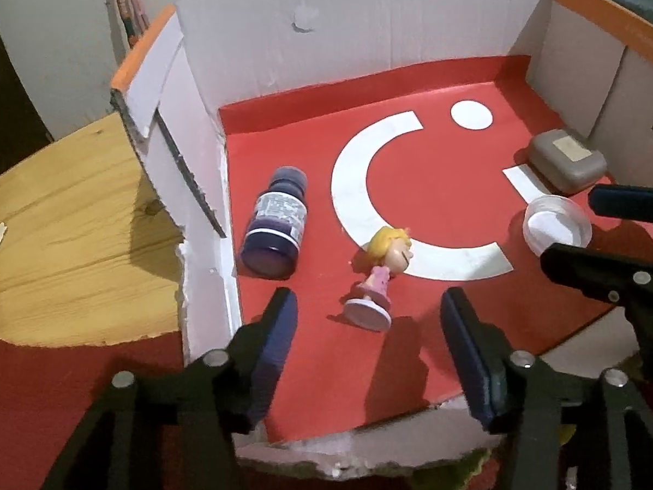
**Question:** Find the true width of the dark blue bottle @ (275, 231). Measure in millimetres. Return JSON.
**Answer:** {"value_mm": 25}

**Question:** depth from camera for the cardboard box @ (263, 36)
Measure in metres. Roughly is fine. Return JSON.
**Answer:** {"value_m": 0.18}

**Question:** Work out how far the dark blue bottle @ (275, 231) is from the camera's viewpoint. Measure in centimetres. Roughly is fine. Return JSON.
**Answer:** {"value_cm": 15}

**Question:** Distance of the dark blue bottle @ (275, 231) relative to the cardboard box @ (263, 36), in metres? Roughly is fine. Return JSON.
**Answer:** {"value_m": 0.12}

